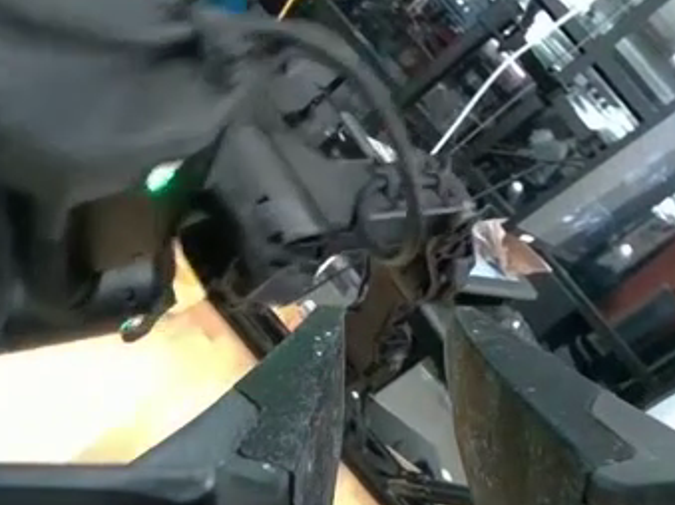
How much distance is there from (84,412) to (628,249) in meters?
3.483

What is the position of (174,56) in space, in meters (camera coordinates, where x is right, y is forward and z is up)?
(-0.045, 0.174, 0.054)

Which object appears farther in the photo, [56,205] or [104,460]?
[104,460]

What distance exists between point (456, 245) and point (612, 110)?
3.211 metres

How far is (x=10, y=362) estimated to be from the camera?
503 millimetres

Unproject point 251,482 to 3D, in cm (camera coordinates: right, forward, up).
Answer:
(-0.6, 4.5, -1.6)

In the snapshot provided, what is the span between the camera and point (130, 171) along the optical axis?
0.521ft

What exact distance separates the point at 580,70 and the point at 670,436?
353.6 cm

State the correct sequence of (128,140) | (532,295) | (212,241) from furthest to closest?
(532,295)
(212,241)
(128,140)

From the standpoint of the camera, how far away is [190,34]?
177 millimetres

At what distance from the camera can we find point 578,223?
1260 mm

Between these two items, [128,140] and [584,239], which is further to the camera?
[584,239]

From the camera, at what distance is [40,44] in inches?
6.17

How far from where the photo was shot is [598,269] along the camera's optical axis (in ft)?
11.721

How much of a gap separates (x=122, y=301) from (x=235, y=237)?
0.044 metres

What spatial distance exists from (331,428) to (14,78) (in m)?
0.121

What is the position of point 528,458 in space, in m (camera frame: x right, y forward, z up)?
(0.021, 0.073, -0.023)

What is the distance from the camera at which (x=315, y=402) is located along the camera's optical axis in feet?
0.234

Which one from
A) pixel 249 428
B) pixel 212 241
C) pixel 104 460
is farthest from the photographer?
pixel 104 460

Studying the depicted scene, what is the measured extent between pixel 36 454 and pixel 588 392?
19.15 inches

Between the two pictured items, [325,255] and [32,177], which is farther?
[325,255]

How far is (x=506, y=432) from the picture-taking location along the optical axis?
0.079 m

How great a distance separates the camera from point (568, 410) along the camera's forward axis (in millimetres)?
71
